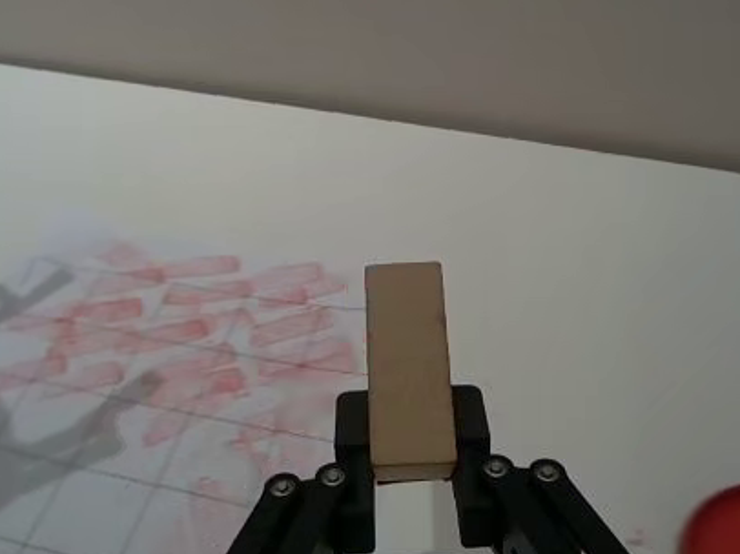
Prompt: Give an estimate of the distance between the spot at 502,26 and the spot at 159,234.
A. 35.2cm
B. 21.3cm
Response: B

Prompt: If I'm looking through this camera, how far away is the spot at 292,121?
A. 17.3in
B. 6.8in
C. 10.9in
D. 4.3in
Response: A

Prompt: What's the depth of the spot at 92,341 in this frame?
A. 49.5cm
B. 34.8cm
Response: B

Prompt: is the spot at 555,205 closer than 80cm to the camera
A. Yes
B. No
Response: A

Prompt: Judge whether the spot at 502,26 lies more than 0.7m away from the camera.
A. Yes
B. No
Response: B

